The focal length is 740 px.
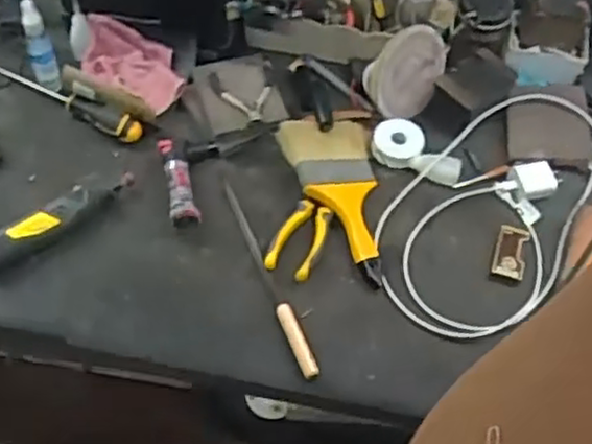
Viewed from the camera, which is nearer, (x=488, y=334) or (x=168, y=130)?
(x=488, y=334)

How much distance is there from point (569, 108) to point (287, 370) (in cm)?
52.6

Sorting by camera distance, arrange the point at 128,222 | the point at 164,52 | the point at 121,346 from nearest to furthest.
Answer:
the point at 121,346
the point at 128,222
the point at 164,52

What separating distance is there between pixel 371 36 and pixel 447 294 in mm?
375

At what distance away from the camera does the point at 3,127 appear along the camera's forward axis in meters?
0.934

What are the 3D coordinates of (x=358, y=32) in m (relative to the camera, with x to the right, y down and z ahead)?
(0.081, -0.248, 1.013)

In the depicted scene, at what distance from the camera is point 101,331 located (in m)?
0.790

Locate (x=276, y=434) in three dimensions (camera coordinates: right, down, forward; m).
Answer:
(-0.031, 0.324, 1.105)

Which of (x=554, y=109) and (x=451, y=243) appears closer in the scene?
(x=451, y=243)

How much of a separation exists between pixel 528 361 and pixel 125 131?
2.230 feet

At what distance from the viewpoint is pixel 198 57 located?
0.992 meters

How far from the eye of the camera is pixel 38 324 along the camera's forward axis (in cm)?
77.8

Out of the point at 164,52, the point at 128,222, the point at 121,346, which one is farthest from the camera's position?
the point at 164,52

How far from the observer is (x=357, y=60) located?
1.047 meters

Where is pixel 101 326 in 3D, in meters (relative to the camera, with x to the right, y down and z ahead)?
(-0.215, 0.116, 0.794)

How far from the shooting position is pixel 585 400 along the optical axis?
0.941 ft

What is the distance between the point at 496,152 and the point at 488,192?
0.065m

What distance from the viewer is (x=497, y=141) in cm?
97.5

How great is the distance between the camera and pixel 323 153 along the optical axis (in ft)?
2.998

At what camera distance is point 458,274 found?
87.4 centimetres

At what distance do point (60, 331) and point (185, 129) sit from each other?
1.011 feet

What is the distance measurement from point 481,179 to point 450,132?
0.240ft

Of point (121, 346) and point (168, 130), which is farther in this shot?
point (168, 130)
